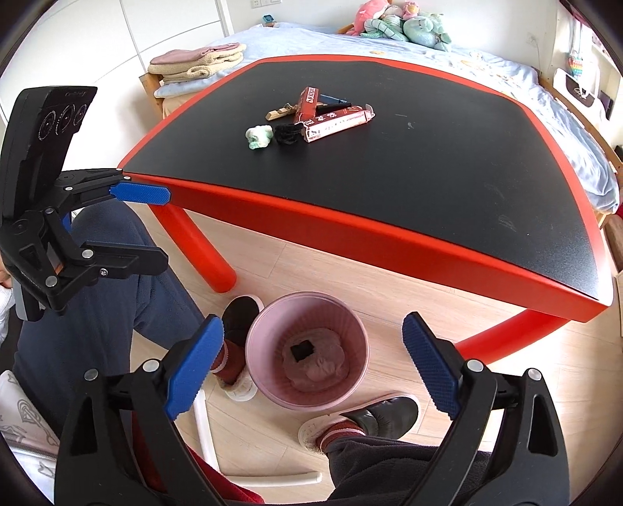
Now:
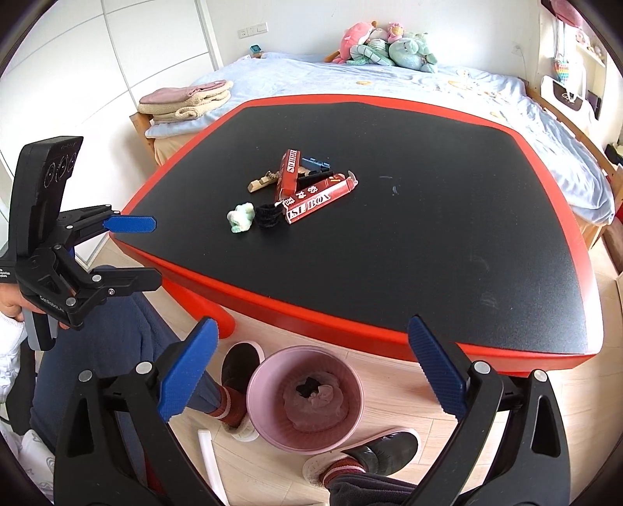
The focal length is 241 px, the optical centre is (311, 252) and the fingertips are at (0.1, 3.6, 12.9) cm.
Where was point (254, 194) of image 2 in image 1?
[272, 122]
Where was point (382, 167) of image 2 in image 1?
[398, 108]
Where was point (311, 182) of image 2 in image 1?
[330, 110]
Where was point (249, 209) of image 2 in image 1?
[268, 129]
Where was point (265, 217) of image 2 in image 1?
[285, 132]
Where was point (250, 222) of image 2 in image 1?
[268, 139]
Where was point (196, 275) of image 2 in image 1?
[211, 187]
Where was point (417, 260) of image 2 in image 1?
[435, 178]
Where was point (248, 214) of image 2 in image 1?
[267, 133]
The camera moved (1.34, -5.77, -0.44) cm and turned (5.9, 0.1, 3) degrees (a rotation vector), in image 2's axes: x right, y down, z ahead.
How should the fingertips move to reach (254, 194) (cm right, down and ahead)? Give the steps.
Same point in image 1: (272, 122)
Lens distortion: too large to triangulate
Depth by eye ≈ 27.9 cm
Right of the camera ≈ -6.9 cm
Down from the camera ≈ -7.0 cm
Offset = (right, down, depth) - fingertips = (-6.9, -7.0, 27.9) - (0.1, 3.6, 12.9) = (-7.0, -10.6, 15.0) cm
If I closed now, would that point be between the fingertips? no
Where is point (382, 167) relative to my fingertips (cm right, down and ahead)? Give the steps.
Same point in image 1: (398, 108)
Lens distortion: too large to triangulate
Depth by eye ≈ 28.0 cm
Right of the camera ≈ 9.0 cm
Down from the camera ≈ -10.7 cm
Offset = (right, down, depth) - fingertips = (9.0, -10.7, 28.0) - (0.1, 3.6, 12.9) = (8.9, -14.3, 15.1) cm
If I closed now, would that point be between the fingertips? no
